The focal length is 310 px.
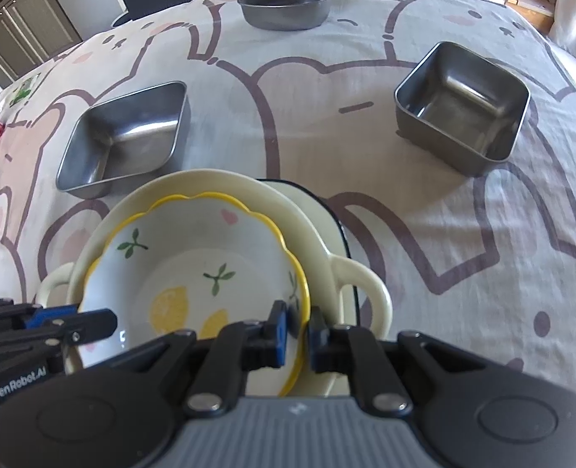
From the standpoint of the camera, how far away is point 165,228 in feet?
0.578

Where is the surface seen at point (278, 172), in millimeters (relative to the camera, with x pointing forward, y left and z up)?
(256, 8, 51)

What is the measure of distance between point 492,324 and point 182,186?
0.232m

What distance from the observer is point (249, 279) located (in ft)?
0.555

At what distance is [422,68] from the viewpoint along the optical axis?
0.235 metres

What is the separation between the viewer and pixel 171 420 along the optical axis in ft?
0.156

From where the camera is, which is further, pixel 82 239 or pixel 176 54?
pixel 176 54

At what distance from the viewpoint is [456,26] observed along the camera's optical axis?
1.042 feet

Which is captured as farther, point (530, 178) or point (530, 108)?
point (530, 108)

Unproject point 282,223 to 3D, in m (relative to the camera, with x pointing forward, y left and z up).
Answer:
(0.156, 0.003, 0.005)

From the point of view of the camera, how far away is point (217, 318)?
16.9 centimetres

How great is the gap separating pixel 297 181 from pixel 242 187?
0.093 m

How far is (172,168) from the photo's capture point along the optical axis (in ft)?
0.776

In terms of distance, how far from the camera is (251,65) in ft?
1.033

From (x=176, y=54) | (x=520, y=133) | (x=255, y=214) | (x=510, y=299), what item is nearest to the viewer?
(x=255, y=214)

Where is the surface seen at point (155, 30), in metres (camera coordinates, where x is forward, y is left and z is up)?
(0.386, 0.211, 0.321)

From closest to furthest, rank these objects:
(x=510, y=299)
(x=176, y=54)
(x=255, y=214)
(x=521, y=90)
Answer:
(x=255, y=214) → (x=510, y=299) → (x=521, y=90) → (x=176, y=54)

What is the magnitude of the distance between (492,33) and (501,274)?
0.367 meters

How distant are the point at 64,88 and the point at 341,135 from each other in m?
0.454

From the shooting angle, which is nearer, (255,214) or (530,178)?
(255,214)

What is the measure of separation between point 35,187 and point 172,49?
0.845 feet

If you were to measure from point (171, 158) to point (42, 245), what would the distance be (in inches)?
7.66

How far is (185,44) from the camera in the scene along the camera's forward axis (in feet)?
1.155
